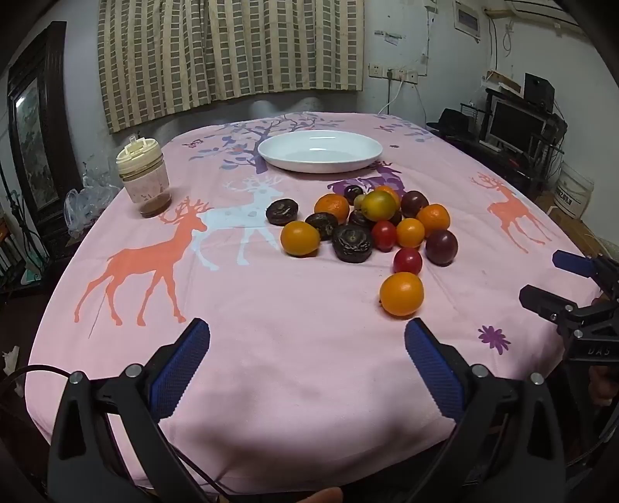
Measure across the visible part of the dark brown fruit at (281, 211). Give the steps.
True size ≈ 4.3 cm
Opposite edges: (267, 219), (297, 204)
Size in the image = √((297 − 267)² + (219 − 204)²) = 34 px
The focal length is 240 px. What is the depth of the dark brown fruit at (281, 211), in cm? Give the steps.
Depth = focal length × true size / size in the image = 240 × 4.3 / 34 = 30.4 cm
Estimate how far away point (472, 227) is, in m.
0.285
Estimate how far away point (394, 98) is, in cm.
114.3
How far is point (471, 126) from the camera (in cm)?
105.2
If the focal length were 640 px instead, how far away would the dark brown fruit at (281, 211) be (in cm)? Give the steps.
Depth = focal length × true size / size in the image = 640 × 4.3 / 34 = 80.9 cm
